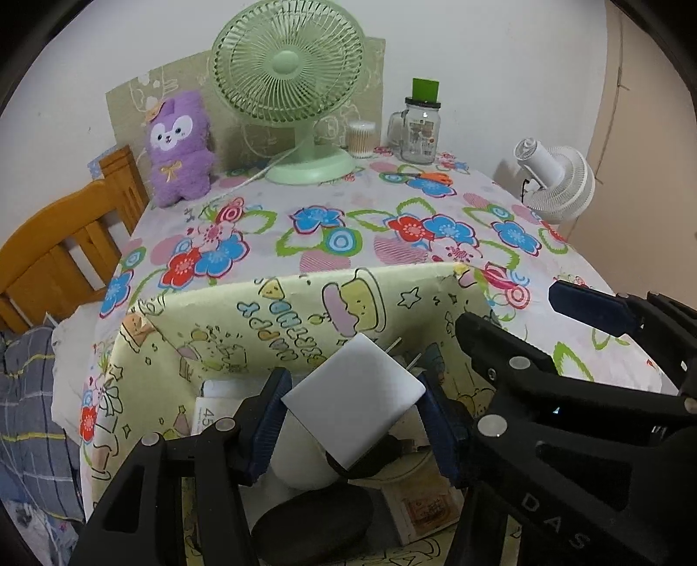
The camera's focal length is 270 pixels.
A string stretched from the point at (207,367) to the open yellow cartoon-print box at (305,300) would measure 92 millimetres.
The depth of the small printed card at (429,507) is 112 millimetres.
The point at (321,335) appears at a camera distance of 152 millimetres.
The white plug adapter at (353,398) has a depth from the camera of 97 millimetres.
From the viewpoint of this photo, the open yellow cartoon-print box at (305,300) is 133 millimetres away.
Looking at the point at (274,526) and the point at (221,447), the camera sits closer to the point at (221,447).
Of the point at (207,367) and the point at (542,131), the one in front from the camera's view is the point at (207,367).
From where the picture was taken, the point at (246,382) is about 177 millimetres away.
